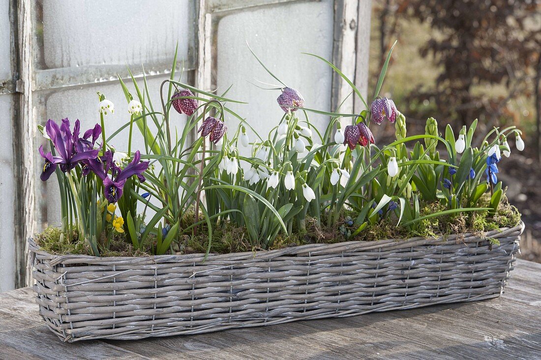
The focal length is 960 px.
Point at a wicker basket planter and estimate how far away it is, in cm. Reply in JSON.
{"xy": [263, 284], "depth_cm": 118.7}
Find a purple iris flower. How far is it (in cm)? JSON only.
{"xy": [66, 148], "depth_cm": 109.3}
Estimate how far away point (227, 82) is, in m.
1.622
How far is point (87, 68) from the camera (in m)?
1.416
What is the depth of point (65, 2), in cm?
137.4
